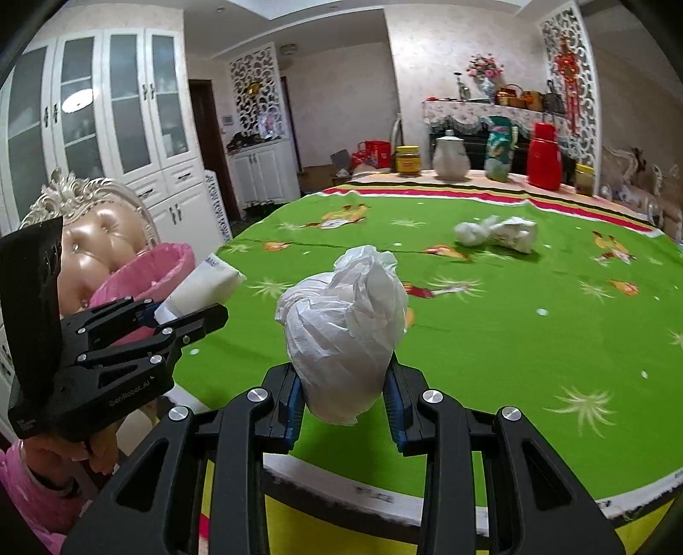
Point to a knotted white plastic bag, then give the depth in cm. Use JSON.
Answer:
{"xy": [346, 337], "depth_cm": 9.3}

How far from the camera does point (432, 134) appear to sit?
82.89 inches

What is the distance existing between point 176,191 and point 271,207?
6.298ft

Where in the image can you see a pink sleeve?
[39,491]

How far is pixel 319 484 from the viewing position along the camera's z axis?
131 mm

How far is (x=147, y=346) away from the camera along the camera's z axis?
114 millimetres

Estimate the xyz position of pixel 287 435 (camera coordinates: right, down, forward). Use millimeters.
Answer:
(-17, 45, 67)

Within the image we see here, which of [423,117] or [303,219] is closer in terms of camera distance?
[303,219]

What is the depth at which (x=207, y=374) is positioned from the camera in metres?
0.224

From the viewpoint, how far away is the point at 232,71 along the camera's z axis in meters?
2.585

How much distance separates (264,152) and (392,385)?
3509mm

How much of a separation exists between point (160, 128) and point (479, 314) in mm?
2059

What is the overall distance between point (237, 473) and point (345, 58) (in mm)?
4477

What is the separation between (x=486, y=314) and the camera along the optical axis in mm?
246

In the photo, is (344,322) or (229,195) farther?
(229,195)

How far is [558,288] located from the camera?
0.839 ft

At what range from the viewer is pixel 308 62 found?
10.066ft

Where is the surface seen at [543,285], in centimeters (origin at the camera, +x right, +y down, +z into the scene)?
(25.7, 0.4, 26.8)

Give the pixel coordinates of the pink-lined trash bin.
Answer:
(158, 273)

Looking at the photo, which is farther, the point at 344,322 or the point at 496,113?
the point at 496,113
